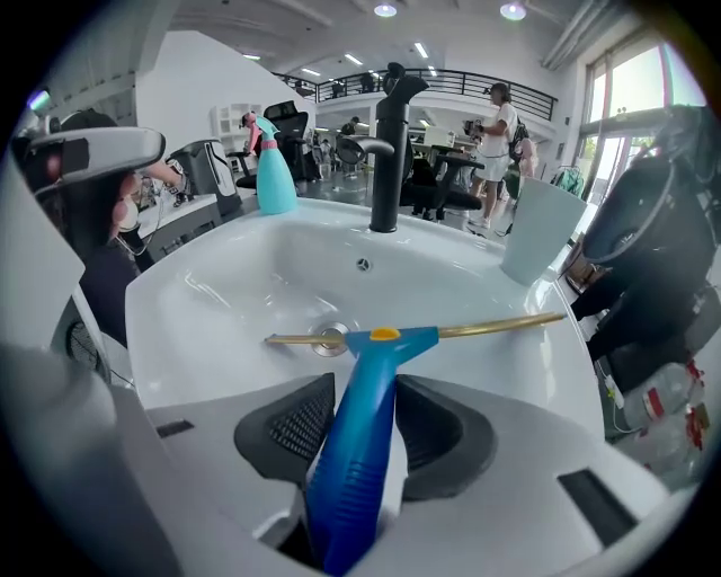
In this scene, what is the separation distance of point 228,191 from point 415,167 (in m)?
2.519

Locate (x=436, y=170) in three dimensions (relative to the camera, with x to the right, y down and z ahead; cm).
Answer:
(41.9, -68.3, 80.2)

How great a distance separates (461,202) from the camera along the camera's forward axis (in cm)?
76.7

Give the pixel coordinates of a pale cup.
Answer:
(541, 231)

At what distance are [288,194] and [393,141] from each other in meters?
0.239

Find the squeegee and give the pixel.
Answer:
(358, 445)

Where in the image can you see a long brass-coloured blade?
(496, 328)

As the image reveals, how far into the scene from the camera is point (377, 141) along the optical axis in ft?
0.479

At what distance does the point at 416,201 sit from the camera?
34.96 inches

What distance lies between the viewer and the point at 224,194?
1792 millimetres

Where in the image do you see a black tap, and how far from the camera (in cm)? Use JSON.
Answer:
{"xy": [389, 148], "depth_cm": 16.2}

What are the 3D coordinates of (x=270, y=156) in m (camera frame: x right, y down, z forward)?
(-0.174, -0.259, 0.252)

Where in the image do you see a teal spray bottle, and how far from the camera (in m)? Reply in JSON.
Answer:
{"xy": [273, 170], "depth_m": 0.268}

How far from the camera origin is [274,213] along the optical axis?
0.309 metres

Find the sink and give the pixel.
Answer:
[260, 272]

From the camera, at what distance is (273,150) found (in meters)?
0.248

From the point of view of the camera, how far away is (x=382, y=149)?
0.513 feet

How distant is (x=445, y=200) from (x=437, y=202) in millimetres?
43

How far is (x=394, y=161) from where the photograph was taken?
17.8cm
